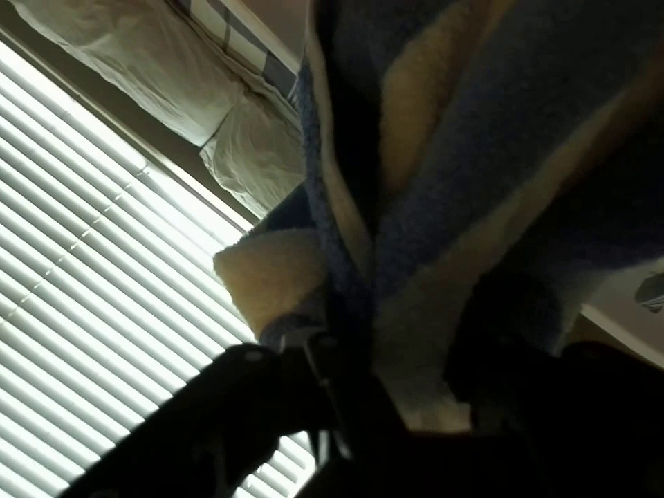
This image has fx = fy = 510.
How far back is the spot at (27,313) relative to the spot at (408,405), as seen by the camera? Write numbers in words. One thousand seventy-three millimetres
What distance is the spot at (232,178) from the camera at? Write numbers in words. One thousand one hundred eighty-eight millimetres
What depth would a depth sensor at the camera report for the spot at (167,106)? Write numbers in words. One thousand ninety-nine millimetres
Next: the spot at (327,441) or the spot at (63,178), which is closer to the camera? The spot at (327,441)
Compute the depth of the spot at (65,468) in camera coordinates. Write numbers in words. One thousand one hundred ninety-nine millimetres
